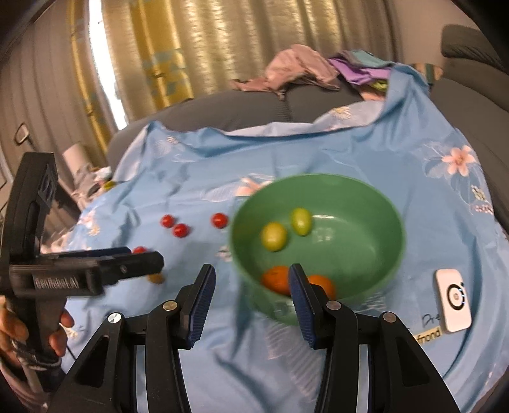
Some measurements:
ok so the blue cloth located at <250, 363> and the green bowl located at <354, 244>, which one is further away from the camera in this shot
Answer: the green bowl
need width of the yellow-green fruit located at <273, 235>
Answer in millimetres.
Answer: roughly 37 mm
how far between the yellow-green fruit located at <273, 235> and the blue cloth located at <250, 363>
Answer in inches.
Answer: roughly 6.6 in
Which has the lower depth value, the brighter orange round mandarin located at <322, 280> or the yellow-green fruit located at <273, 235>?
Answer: the brighter orange round mandarin
